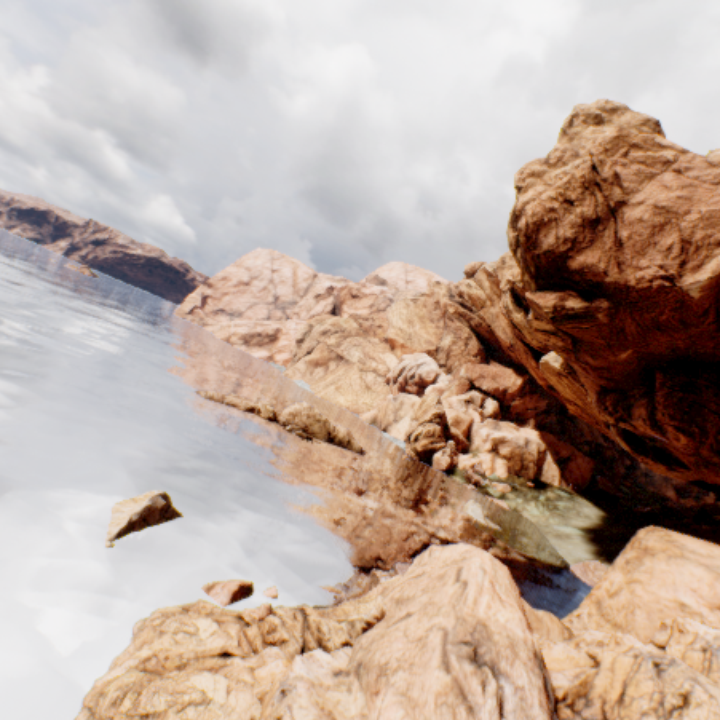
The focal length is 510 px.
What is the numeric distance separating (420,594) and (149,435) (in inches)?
917

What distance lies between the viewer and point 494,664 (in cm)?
840

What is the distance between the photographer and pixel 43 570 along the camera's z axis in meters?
14.6

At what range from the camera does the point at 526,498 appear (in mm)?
61580

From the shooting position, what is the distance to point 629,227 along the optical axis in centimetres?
3422

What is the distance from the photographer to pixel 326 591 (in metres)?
20.4

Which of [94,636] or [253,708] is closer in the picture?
[253,708]

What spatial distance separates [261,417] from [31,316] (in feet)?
75.5

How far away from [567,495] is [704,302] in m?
37.7

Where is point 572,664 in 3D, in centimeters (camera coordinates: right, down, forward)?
(386, 548, 956)

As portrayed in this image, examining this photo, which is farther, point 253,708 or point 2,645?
point 2,645

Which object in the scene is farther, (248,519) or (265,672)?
(248,519)

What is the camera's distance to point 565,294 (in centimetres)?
3848

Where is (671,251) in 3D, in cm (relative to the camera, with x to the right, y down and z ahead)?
(2029, -710, 3213)

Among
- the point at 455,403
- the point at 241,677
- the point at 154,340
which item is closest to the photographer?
the point at 241,677

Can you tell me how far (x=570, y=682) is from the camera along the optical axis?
8.97 m

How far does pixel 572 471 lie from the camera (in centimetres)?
6950

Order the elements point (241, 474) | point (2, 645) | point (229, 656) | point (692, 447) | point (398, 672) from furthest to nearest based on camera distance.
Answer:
point (692, 447) > point (241, 474) > point (2, 645) > point (229, 656) > point (398, 672)

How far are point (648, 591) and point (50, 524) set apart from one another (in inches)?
662

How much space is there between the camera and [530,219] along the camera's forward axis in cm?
3929

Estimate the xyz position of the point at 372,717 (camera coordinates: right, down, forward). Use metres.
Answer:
(0.22, 5.55, 8.42)

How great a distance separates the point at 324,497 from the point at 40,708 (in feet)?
72.1

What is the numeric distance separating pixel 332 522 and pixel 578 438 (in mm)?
59176
